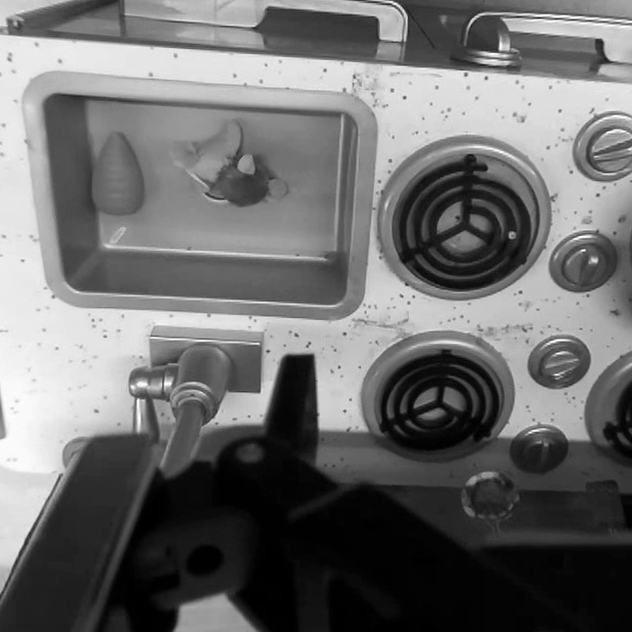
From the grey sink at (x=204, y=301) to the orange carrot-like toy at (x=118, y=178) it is 13.4 cm.
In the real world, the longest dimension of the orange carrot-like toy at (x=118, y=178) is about 7.4 cm.
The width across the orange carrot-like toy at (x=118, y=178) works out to 4.3 cm.
